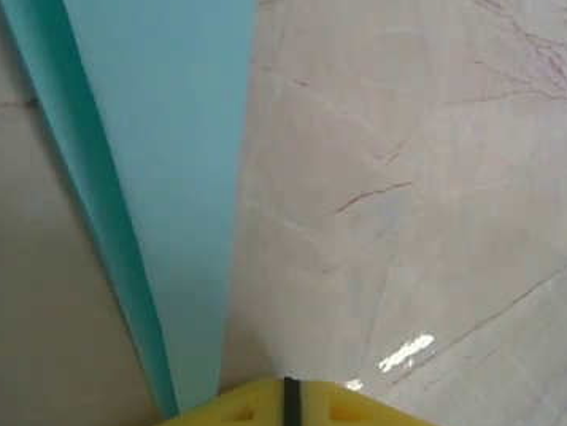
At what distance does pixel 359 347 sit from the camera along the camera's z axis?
107mm

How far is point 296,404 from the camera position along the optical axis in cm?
8.1

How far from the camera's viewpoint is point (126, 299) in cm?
7.4

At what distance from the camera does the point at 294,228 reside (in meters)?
0.091

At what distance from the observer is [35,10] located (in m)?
0.060

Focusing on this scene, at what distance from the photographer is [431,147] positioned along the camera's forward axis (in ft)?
0.354

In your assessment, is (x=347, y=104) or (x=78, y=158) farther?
(x=347, y=104)

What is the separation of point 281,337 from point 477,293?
2.09 inches

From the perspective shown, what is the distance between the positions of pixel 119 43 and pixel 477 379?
10.6cm

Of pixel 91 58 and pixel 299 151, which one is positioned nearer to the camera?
pixel 91 58

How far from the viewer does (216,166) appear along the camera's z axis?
0.078 meters

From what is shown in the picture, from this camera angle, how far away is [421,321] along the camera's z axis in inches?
4.62

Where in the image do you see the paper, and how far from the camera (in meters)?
(146,35), 0.068 meters

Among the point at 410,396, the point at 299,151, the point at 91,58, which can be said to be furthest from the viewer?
the point at 410,396

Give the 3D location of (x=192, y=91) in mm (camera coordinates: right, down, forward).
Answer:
(-11, -14, 73)

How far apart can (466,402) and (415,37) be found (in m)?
0.080

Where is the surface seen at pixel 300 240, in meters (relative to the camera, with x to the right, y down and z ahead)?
(0.003, 0.004, 0.092)

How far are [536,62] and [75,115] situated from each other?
9.7 centimetres
